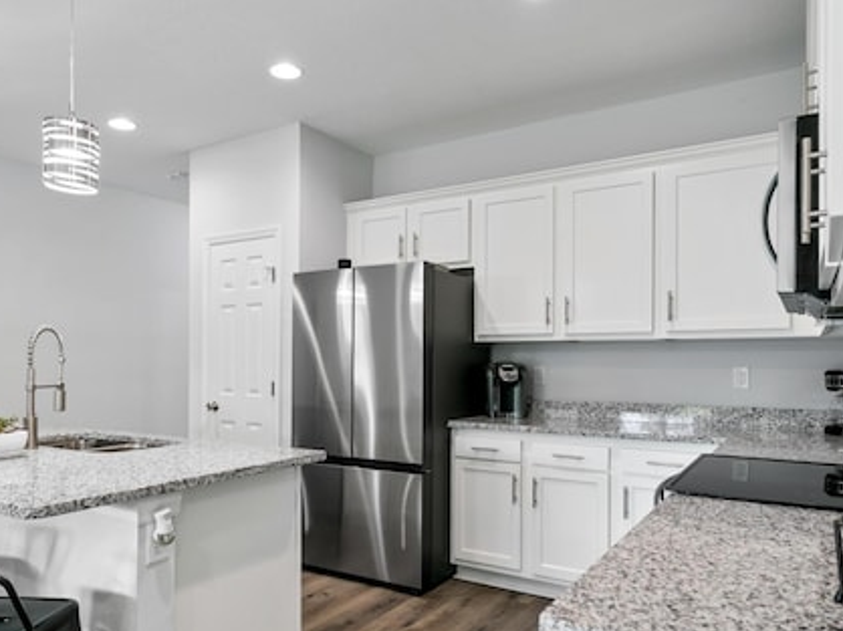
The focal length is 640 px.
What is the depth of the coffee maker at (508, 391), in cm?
385.2
